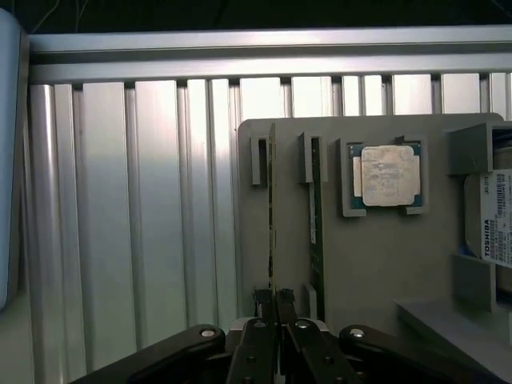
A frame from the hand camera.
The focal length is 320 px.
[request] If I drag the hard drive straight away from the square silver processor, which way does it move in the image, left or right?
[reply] right
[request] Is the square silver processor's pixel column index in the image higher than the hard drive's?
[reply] no
